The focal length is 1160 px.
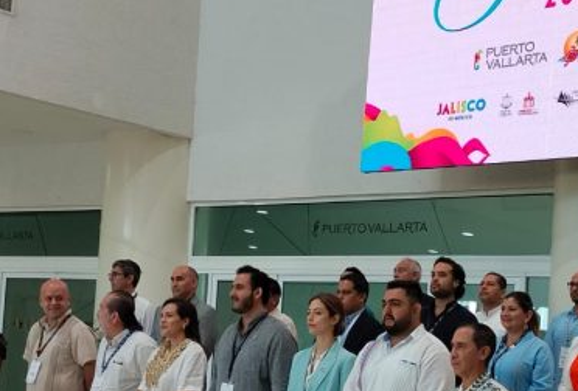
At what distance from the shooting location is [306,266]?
1018 centimetres

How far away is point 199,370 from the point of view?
596 cm

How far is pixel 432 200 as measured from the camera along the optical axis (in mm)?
9337

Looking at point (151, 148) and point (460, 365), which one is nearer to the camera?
point (460, 365)

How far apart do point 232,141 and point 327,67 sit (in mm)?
1249

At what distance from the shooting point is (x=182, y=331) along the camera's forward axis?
19.9ft

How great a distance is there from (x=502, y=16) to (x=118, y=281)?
10.8ft

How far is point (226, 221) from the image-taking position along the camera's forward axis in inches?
432

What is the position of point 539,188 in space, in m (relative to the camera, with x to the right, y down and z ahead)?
(1.84, -0.05, 8.47)

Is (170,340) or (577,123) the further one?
(577,123)

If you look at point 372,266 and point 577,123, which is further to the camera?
point 372,266

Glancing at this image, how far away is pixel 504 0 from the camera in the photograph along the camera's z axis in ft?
27.0

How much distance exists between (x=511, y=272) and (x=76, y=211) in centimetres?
521

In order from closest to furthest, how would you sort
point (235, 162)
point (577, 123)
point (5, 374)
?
point (577, 123) < point (235, 162) < point (5, 374)

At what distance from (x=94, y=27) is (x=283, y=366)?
5.41 meters

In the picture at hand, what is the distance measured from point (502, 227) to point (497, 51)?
1444mm

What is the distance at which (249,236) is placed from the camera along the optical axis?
35.3ft

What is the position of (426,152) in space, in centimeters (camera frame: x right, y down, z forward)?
(102, -31, 859)

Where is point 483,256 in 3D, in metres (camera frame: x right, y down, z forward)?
(1.52, 0.48, 8.97)

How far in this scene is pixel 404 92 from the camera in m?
8.79

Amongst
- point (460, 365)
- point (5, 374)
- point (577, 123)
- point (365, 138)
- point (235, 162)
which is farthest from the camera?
point (5, 374)

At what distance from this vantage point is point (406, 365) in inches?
190

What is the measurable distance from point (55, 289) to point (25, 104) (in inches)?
147
